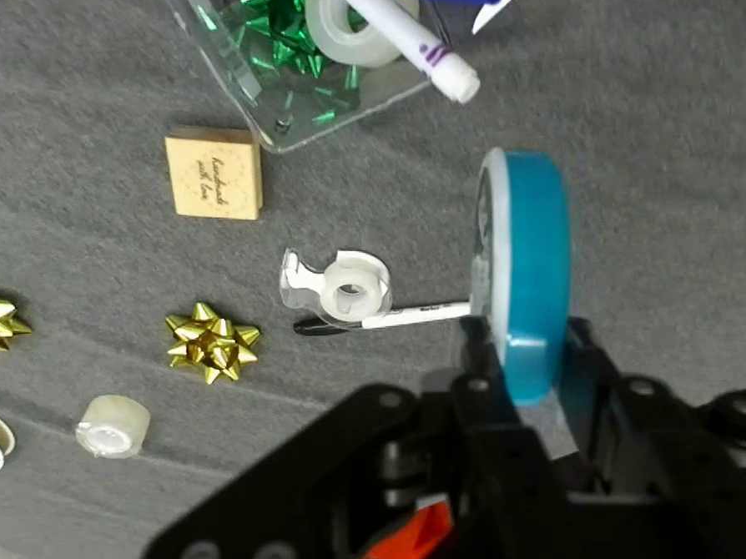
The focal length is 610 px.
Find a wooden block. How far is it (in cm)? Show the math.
Location: (216, 177)
Endpoints: (168, 173), (261, 173)
Size in the image = 261 - 168 = 93 px
Real size ≈ 5.4 cm
Depth = focal length * real size / size in the image = 610 * 5.4 / 93 = 35.4 cm
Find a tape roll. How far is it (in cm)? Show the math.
Location: (112, 424)
Endpoints: (82, 417), (144, 438)
Size in the image = sqrt((144 - 82)^2 + (438 - 417)^2) = 65 px
Real size ≈ 5.4 cm
Depth = focal length * real size / size in the image = 610 * 5.4 / 65 = 50.7 cm
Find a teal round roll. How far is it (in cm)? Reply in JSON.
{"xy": [541, 242], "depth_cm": 15.7}
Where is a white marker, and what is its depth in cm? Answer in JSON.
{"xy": [419, 315], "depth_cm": 46.4}
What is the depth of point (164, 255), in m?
0.433
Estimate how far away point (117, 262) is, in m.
0.436
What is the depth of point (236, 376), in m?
0.476
